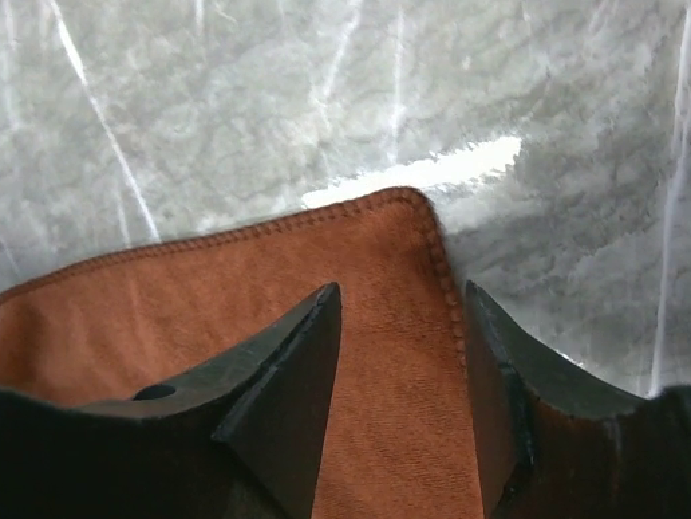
(1) Please tell me the depth of the rust-brown towel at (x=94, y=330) as seen from the camera. [m] Round it.
Solution: 0.24 meters
(2) How much left-right adjustment before the fingers are lined up with the rust-brown towel, in m? Round it.
Solution: Left 0.14 meters
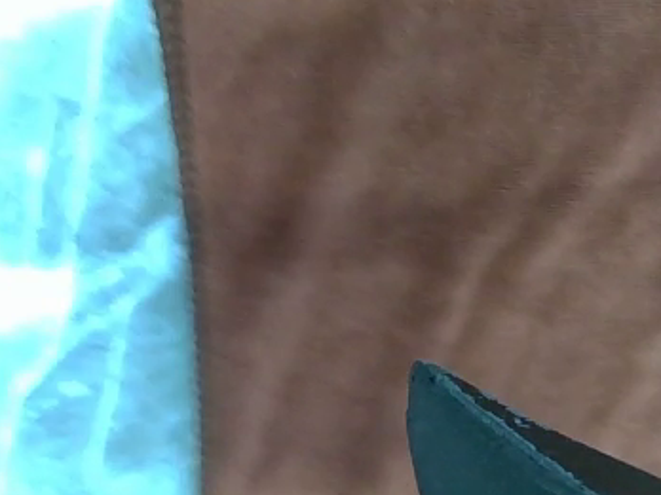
(3) Please tell me the depth of the rust-brown towel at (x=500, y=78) as seen from the camera. [m] Round it.
Solution: 0.22 meters
(4) How much left-right adjustment before the fingers are lined up with the rust-brown towel, in m? Round it.
Solution: Right 0.09 meters
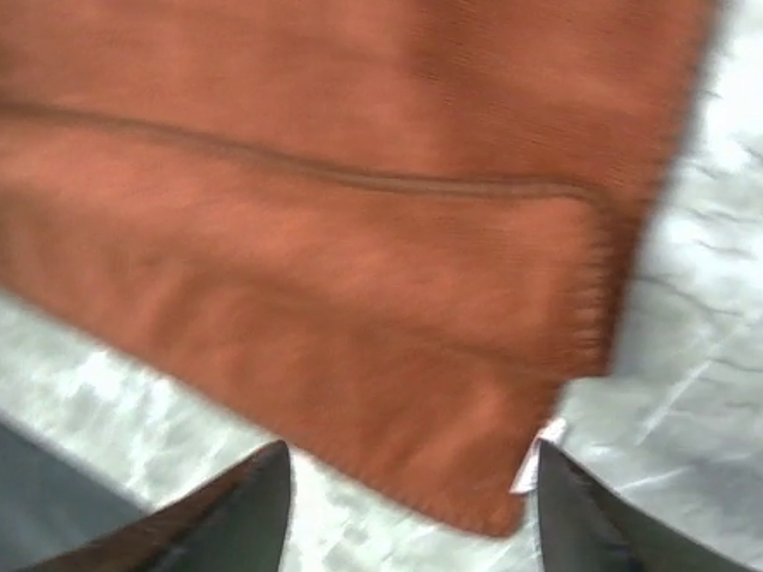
(5) Please tell me the depth of the rust-brown towel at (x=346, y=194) as seen from the camera. [m] Round it.
Solution: 0.20 meters
(6) How much left-right adjustment before the fingers are lined up with the rust-brown towel, in m? Round it.
Solution: Left 0.02 meters
